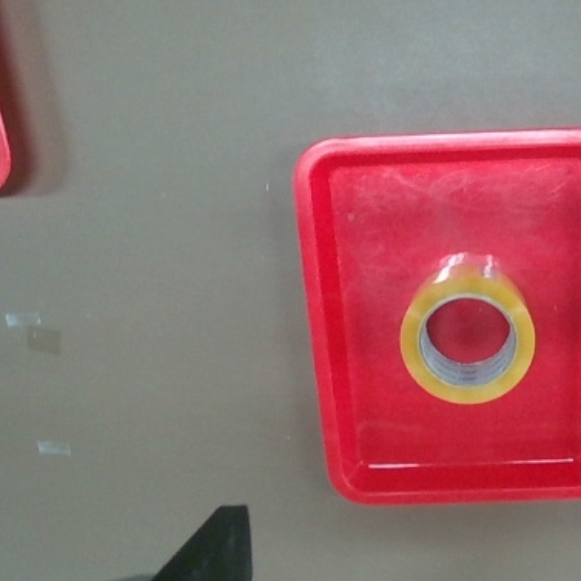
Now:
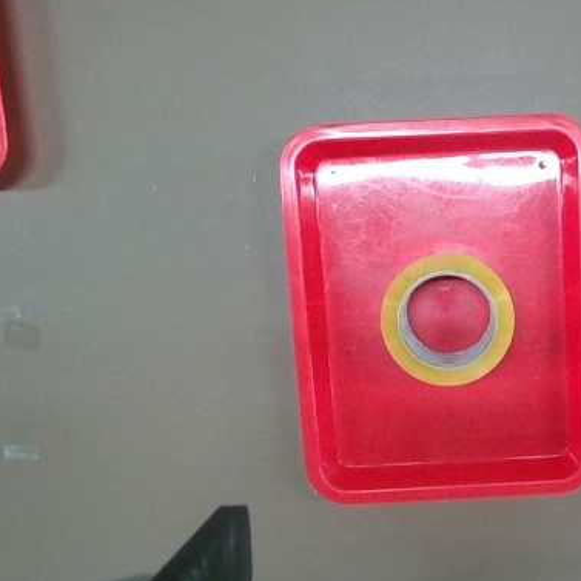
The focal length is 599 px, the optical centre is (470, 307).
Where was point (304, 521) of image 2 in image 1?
[327, 515]
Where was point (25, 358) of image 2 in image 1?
[49, 362]
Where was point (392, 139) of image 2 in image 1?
[411, 151]
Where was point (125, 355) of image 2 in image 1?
[146, 361]
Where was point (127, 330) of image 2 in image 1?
[146, 337]
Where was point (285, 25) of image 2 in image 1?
[295, 21]
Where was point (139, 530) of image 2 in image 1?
[171, 521]
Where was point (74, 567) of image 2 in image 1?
[113, 551]
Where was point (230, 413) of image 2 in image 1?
[252, 417]
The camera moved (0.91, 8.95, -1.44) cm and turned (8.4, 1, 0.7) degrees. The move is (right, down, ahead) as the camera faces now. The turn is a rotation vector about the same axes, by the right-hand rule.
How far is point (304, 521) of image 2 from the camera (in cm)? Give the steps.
In image 1: (327, 515)
Lens distortion: small
Corrected for the turn = (327, 515) rotated by (-8.4, -1, -0.7) degrees = (309, 623)
Disparity in y = 623 − 521 = 102 px
Pixels from centre = 623 − 307 = 316 px
Depth = (focal length × move down − pixels from centre × move ahead) / disparity = (599 × 8.95 − 316 × (-1.44)) / 102 = (5361.05 − (-455.04)) / 102 = 5816.09 / 102 = 57.0 cm
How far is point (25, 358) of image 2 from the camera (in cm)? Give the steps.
In image 1: (49, 362)
Lens distortion: too large to triangulate
Depth ≈ 54.9 cm
